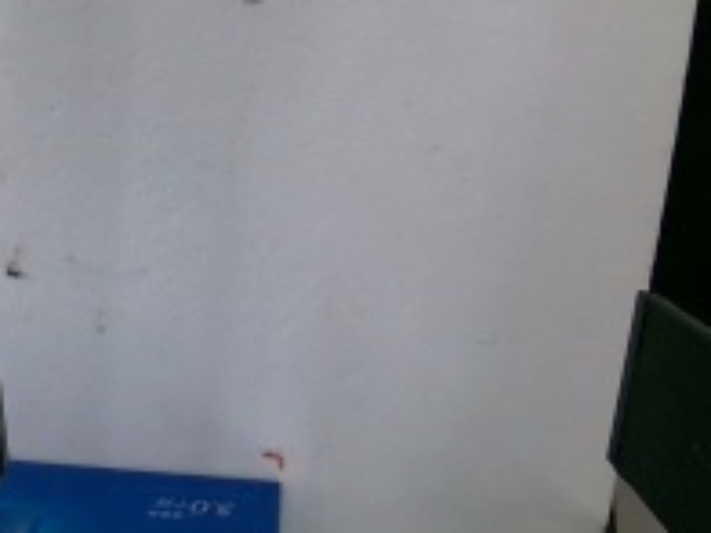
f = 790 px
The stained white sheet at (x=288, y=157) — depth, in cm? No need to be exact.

31 cm

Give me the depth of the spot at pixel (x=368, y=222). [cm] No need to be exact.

32 cm

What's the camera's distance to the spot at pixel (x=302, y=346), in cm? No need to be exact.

33 cm

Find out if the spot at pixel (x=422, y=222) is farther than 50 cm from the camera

No

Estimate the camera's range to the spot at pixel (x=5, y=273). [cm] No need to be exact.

31 cm

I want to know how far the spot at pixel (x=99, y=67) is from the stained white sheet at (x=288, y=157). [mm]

81 mm

